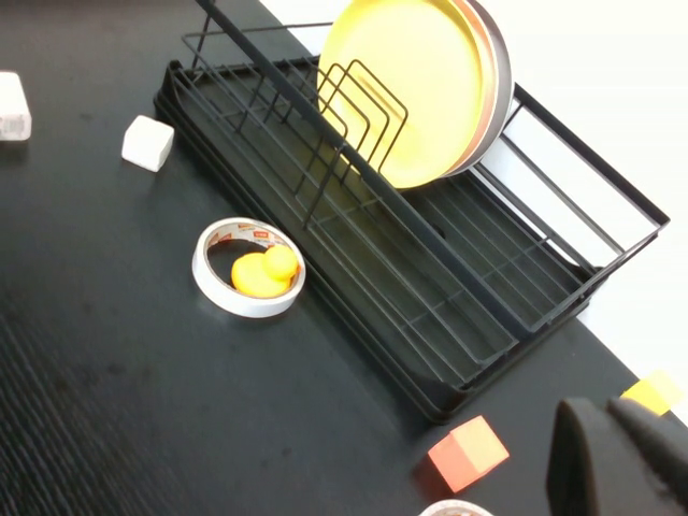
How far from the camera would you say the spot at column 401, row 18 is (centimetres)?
It's about 65.5 cm away.
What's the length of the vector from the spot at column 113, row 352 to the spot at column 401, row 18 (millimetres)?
That's roughly 427 mm.
